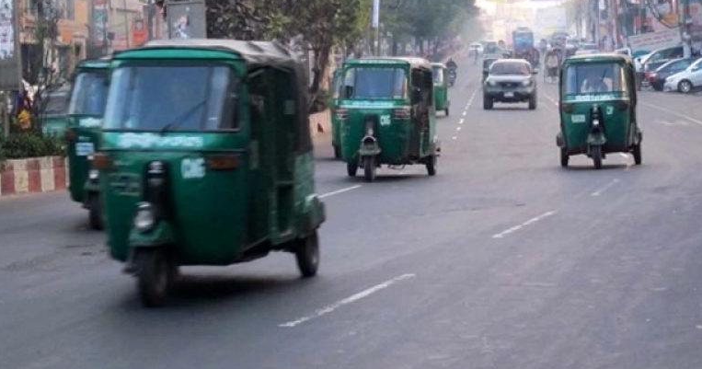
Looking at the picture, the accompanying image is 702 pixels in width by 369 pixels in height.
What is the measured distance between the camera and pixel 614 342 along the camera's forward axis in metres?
10.7

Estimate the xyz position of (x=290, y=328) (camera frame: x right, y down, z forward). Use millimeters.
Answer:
(-452, 1068, 11513)

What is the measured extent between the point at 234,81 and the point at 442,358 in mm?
3652

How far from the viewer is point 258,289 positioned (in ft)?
45.4

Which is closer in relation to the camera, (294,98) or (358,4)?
(294,98)

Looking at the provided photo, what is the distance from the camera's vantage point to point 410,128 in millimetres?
27940

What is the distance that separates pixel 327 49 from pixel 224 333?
123 feet

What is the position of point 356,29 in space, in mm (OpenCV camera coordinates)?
(170, -4760, 47666)

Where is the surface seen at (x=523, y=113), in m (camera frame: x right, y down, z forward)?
(6.58, -2.70, 58.91)

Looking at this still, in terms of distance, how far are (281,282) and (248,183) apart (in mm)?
1841

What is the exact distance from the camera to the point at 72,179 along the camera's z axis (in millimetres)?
20155

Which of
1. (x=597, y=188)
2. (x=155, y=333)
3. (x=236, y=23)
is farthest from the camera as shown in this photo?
(x=236, y=23)

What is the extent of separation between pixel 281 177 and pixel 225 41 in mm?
1281

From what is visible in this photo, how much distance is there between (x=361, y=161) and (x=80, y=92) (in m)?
8.82

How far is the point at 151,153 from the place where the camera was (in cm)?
1252

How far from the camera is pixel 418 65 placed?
28.6 m

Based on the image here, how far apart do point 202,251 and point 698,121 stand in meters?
39.2

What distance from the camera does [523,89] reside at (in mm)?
61698

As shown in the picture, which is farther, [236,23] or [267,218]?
[236,23]

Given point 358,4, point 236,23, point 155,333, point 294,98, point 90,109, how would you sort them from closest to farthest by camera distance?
point 155,333
point 294,98
point 90,109
point 236,23
point 358,4

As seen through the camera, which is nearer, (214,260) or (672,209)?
(214,260)

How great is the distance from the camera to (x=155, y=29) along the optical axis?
4960 cm

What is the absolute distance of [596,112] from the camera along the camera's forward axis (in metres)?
30.1
